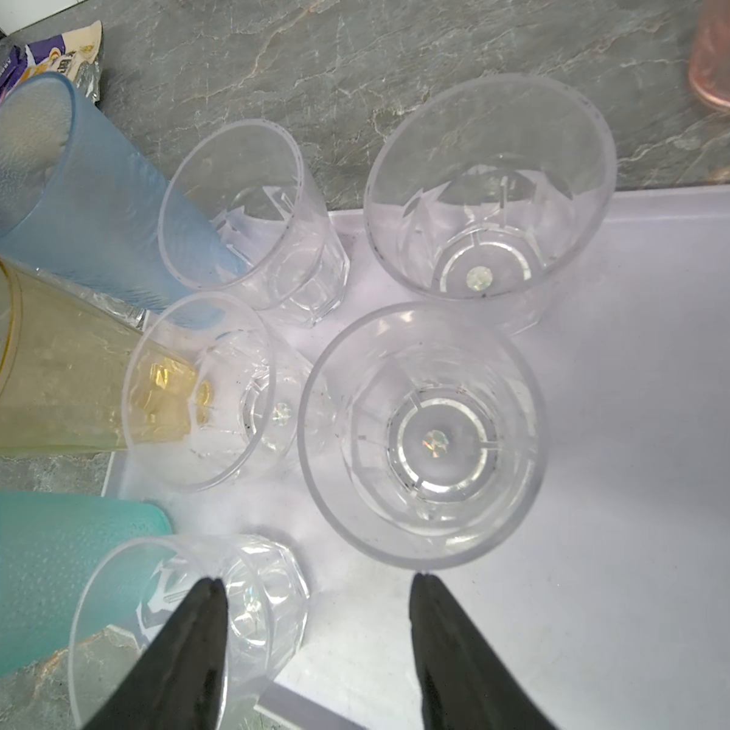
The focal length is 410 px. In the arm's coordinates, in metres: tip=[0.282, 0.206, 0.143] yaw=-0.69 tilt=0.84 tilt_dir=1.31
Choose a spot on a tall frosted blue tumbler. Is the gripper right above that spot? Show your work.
Tall frosted blue tumbler: pixel (73, 190)
Going straight down, the gripper lands at: (376, 566)
Gap right in the image ≈ -0.115 m
Gap up in the image ≈ 0.137 m
Image right, in the arm's axes = (cos(yaw), sin(yaw)) = (cos(-0.69), sin(-0.69)) = (0.771, -0.637)
Image up, in the arm's axes = (-sin(yaw), cos(yaw)) = (0.637, 0.771)
Move = gap right × image right + gap up × image up = -0.115 × (0.771, -0.637) + 0.137 × (0.637, 0.771) = (-0.001, 0.179) m
Target = tip + move = (0.282, 0.206) + (-0.001, 0.179) = (0.281, 0.385) m
Length of the move = √((-0.001)² + 0.179²) = 0.179 m
Lined up (within 0.02 m)? 0.179 ≥ 0.02, so no
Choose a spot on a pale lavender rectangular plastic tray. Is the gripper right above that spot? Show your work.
Pale lavender rectangular plastic tray: pixel (691, 442)
Going straight down, the gripper lands at: (376, 566)
Gap right in the image ≈ 0.115 m
Gap up in the image ≈ 0.042 m
Image right, in the arm's axes = (cos(yaw), sin(yaw)) = (cos(-0.69), sin(-0.69)) = (0.771, -0.637)
Image up, in the arm's axes = (-sin(yaw), cos(yaw)) = (0.637, 0.771)
Move = gap right × image right + gap up × image up = 0.115 × (0.771, -0.637) + 0.042 × (0.637, 0.771) = (0.115, -0.041) m
Target = tip + move = (0.282, 0.206) + (0.115, -0.041) = (0.397, 0.165) m
Length of the move = √(0.115² + (-0.041)²) = 0.122 m
Lined up (within 0.02 m)? 0.122 ≥ 0.02, so no
